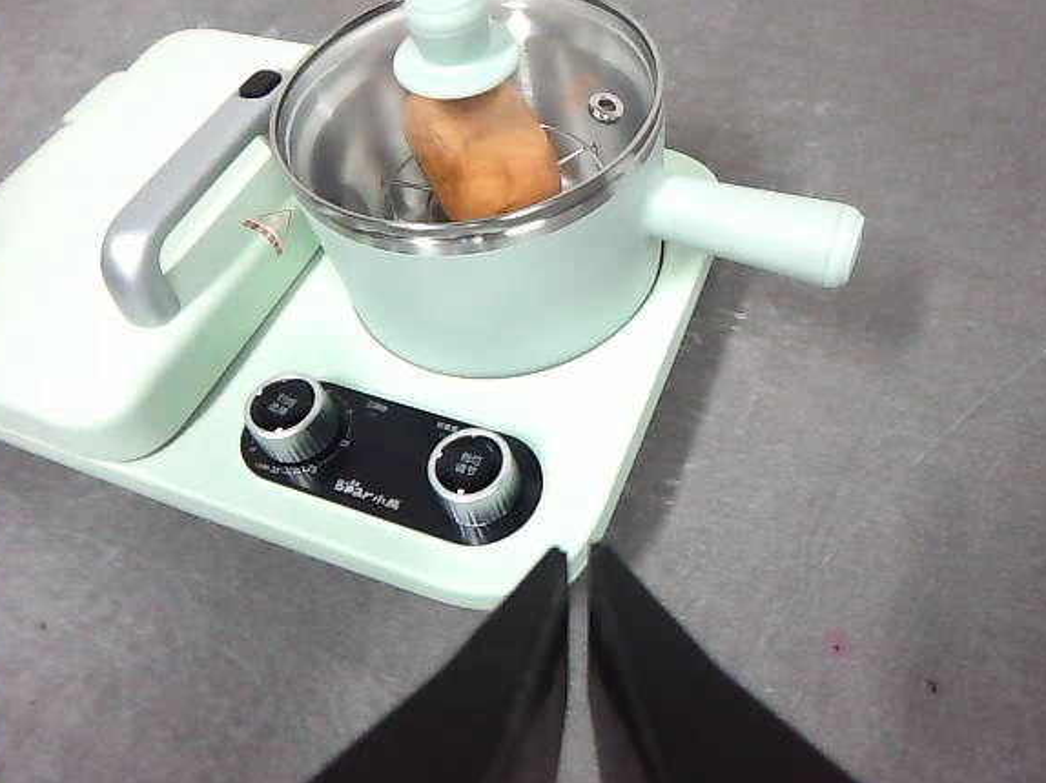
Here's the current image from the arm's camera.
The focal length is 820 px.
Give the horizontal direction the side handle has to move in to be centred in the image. left
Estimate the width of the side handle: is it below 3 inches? yes
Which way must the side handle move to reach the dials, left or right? left
